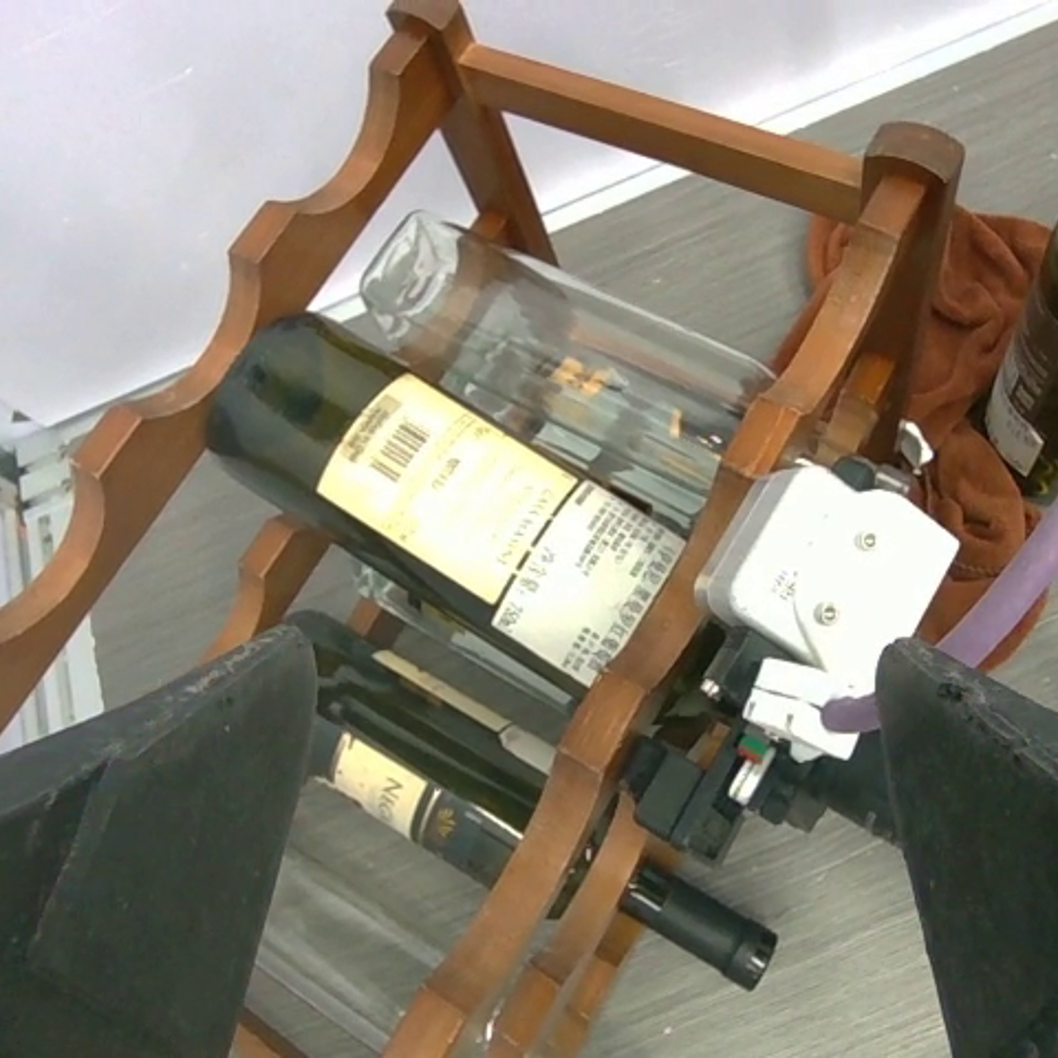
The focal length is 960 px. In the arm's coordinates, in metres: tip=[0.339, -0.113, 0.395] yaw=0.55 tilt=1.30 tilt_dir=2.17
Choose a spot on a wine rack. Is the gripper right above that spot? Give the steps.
Wine rack: at (488, 1001)
Spot straight below the gripper: (736, 869)
Gap right in the image ≈ -0.056 m
Gap up in the image ≈ -0.055 m
Image right, in the arm's axes = (cos(yaw), sin(yaw)) = (cos(0.55), sin(0.55)) = (0.853, 0.523)
Image up, in the arm's axes = (-sin(yaw), cos(yaw)) = (-0.523, 0.853)
Move = gap right × image right + gap up × image up = -0.056 × (0.853, 0.523) + (-0.055) × (-0.523, 0.853) = (-0.019, -0.076) m
Target = tip + move = (0.339, -0.113) + (-0.019, -0.076) = (0.320, -0.189) m
Length of the move = √((-0.019)² + (-0.076)²) = 0.078 m
Lined up (within 0.02 m)? 0.078 ≥ 0.02, so no
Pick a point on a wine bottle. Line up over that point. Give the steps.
Wine bottle: at (417, 750)
Spot straight below the gripper: (736, 869)
Gap right in the image ≈ -0.146 m
Gap up in the image ≈ 0.049 m
Image right, in the arm's axes = (cos(yaw), sin(yaw)) = (cos(0.55), sin(0.55)) = (0.853, 0.523)
Image up, in the arm's axes = (-sin(yaw), cos(yaw)) = (-0.523, 0.853)
Move = gap right × image right + gap up × image up = -0.146 × (0.853, 0.523) + 0.049 × (-0.523, 0.853) = (-0.150, -0.035) m
Target = tip + move = (0.339, -0.113) + (-0.150, -0.035) = (0.189, -0.148) m
Length of the move = √((-0.150)² + (-0.035)²) = 0.154 m
Already lined up (within 0.02 m)? 0.154 ≥ 0.02, so no
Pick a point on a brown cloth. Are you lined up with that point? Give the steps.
Brown cloth: at (968, 494)
Spot straight below the gripper: (736, 869)
Gap right in the image ≈ 0.133 m
Gap up in the image ≈ 0.181 m
Image right, in the arm's axes = (cos(yaw), sin(yaw)) = (cos(0.55), sin(0.55)) = (0.853, 0.523)
Image up, in the arm's axes = (-sin(yaw), cos(yaw)) = (-0.523, 0.853)
Move = gap right × image right + gap up × image up = 0.133 × (0.853, 0.523) + 0.181 × (-0.523, 0.853) = (0.019, 0.224) m
Target = tip + move = (0.339, -0.113) + (0.019, 0.224) = (0.358, 0.111) m
Length of the move = √(0.019² + 0.224²) = 0.225 m
Lined up (within 0.02 m)? 0.225 ≥ 0.02, so no
